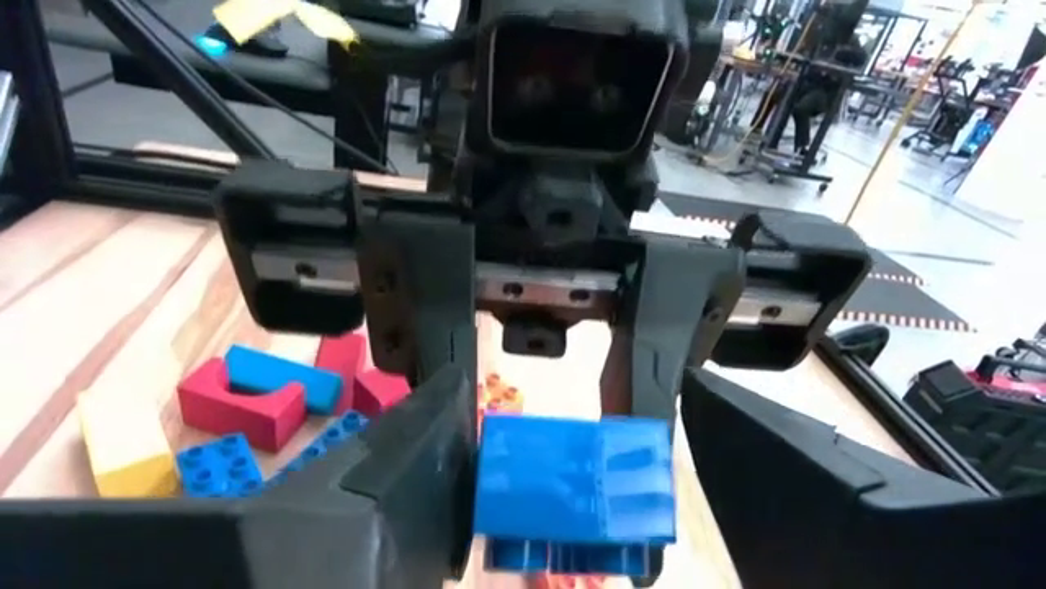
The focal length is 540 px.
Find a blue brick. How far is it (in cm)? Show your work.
Location: (263, 373)
Edge pixels: (225, 364), (337, 397)
Apparent size = sqrt((337 - 225)**2 + (397 - 364)**2) = 117 px
Actual size ~ 7.1 cm
Distance = focal length * actual size / apparent size = 540 * 7.1 / 117 = 32.8 cm
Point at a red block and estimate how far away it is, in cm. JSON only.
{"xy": [219, 411], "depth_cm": 29.3}
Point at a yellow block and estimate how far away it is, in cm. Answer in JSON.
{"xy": [128, 449], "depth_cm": 25.4}
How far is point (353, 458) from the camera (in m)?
0.07
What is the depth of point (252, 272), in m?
0.16
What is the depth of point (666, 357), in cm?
13.2
